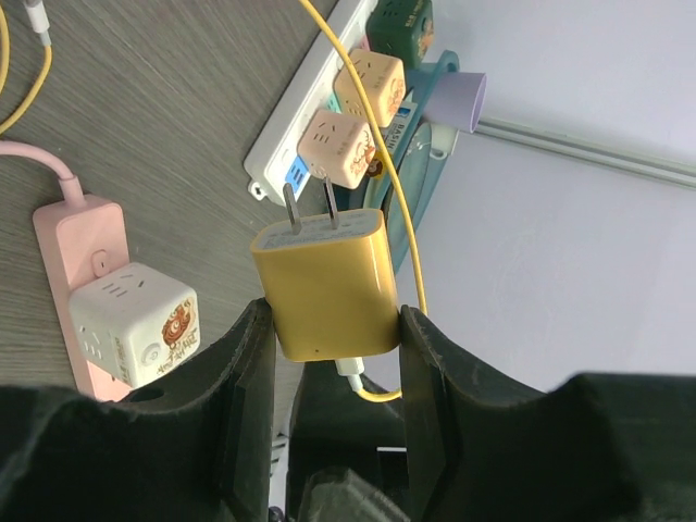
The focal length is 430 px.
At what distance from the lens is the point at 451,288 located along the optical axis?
0.808 m

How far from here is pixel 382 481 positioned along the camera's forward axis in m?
0.227

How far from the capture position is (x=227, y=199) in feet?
1.353

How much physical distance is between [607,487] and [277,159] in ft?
1.320

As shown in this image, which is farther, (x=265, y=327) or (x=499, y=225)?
(x=499, y=225)

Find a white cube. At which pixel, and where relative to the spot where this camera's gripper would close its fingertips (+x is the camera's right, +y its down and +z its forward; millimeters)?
(136, 314), offset (-122, 12, 100)

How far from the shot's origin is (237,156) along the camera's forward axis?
40.3 centimetres

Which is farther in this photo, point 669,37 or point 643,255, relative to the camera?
point 643,255

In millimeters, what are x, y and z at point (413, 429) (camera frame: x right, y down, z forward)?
(17, 45, 115)

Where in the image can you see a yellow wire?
(408, 219)

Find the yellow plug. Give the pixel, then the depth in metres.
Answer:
(324, 277), 0.129 metres

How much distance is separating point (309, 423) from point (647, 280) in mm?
749

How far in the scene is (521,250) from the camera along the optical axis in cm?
79.9

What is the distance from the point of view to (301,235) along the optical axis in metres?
0.133

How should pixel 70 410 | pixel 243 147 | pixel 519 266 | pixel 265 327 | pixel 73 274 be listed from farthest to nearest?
pixel 519 266, pixel 243 147, pixel 73 274, pixel 265 327, pixel 70 410

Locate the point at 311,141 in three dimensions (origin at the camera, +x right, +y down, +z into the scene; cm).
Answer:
(-3.8, -12.1, 42.7)

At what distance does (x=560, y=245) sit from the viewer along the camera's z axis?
2.573 ft

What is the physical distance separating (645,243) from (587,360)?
236mm

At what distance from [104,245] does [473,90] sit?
0.534m

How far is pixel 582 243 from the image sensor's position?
77.6 centimetres
